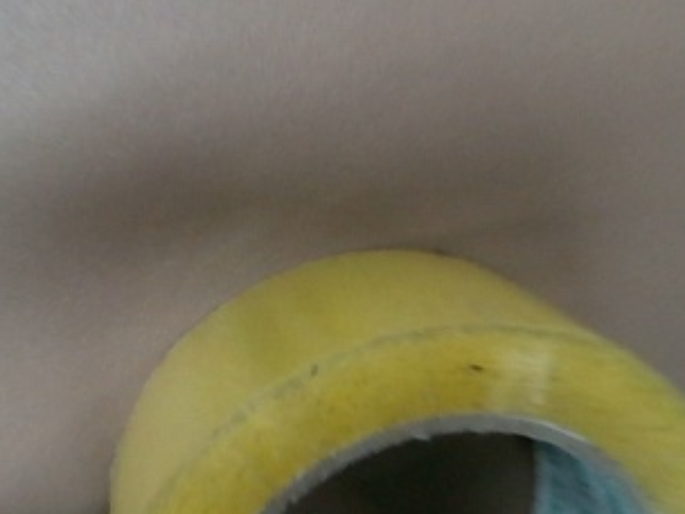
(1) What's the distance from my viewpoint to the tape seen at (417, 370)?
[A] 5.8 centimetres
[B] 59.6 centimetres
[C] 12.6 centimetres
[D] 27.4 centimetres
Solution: C
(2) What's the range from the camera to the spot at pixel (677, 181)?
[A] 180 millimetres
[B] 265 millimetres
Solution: A
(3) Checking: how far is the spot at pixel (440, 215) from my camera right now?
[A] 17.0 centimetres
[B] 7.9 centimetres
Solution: A
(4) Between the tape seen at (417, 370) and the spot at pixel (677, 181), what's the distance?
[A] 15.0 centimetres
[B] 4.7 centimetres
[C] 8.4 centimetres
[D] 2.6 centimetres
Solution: C
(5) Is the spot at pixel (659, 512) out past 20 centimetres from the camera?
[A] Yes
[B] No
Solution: B
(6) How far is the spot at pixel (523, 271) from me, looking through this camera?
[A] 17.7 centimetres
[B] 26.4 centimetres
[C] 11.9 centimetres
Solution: A
